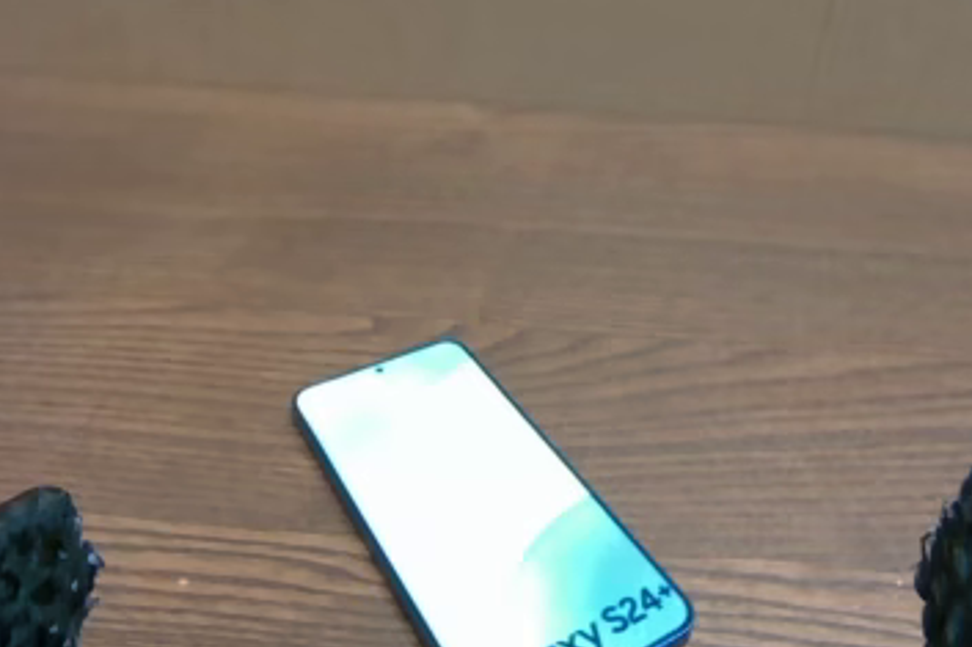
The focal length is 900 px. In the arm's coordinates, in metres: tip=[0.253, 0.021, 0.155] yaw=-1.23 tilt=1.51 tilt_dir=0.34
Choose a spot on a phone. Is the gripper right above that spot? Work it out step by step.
Phone: at (543, 604)
Going straight down, the gripper lands: below the picture
Offset right in the picture ≈ 0.017 m
Offset up in the picture ≈ 0.111 m
Picture right, in the arm's axes = (cos(yaw), sin(yaw)) = (cos(-1.23), sin(-1.23)) = (0.334, -0.942)
Picture up, in the arm's axes = (-sin(yaw), cos(yaw)) = (0.942, 0.334)
Move = offset right × picture right + offset up × picture up = 0.017 × (0.334, -0.942) + 0.111 × (0.942, 0.334) = (0.110, 0.021) m
Target = tip + move = (0.253, 0.021) + (0.110, 0.021) = (0.363, 0.042) m
Distance to move = √(0.110² + 0.021²) = 0.112 m
Lined up (within 0.02 m)? 0.112 ≥ 0.02, so no
